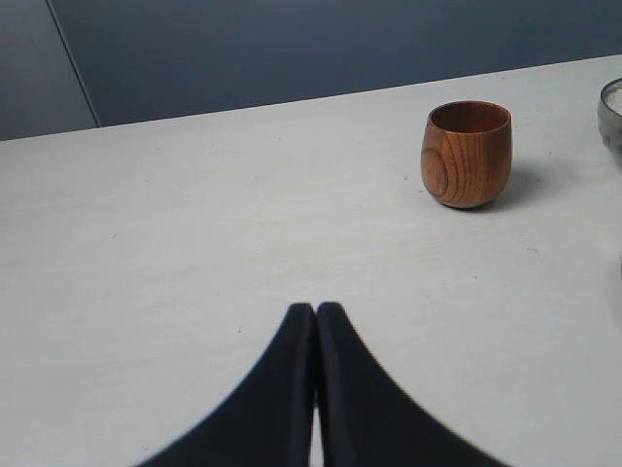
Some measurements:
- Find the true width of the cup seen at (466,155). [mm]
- My estimate is 78 millimetres.
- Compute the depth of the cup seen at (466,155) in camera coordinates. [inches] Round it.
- I'd estimate 16 inches.
